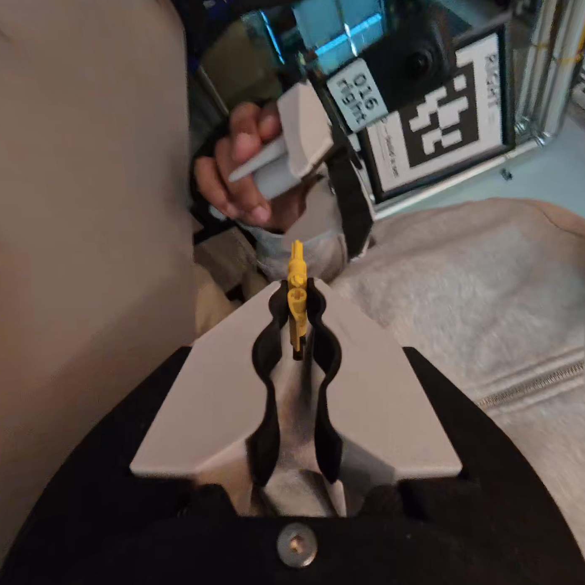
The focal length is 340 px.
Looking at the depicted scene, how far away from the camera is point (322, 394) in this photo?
0.08 metres

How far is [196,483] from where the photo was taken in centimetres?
6.1

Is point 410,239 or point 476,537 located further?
point 410,239

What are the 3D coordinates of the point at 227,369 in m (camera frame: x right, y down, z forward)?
(-0.017, 0.021, 0.087)

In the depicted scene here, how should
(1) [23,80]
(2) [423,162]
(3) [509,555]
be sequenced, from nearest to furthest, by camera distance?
1. (3) [509,555]
2. (1) [23,80]
3. (2) [423,162]

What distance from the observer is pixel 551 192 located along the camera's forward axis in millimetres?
2584

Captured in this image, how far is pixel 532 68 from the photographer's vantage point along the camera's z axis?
2.54 m

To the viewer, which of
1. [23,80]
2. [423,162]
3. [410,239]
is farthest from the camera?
[423,162]

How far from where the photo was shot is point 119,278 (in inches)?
6.32

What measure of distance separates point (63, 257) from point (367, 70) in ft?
0.73

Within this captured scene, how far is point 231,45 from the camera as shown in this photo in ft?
12.88

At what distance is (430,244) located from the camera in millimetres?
335

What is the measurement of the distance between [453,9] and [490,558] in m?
4.45

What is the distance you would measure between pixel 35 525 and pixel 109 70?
0.27 metres

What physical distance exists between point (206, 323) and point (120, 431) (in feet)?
0.66

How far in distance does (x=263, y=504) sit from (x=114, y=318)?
13.2cm

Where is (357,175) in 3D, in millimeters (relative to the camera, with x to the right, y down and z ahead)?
(37, -65, 196)

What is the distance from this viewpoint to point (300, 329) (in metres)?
0.13

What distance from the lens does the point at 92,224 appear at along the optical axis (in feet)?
0.52

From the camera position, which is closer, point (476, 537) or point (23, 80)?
point (476, 537)

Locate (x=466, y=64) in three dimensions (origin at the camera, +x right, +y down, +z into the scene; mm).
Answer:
(333, -428, 664)

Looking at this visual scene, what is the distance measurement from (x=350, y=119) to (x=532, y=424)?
0.831 ft
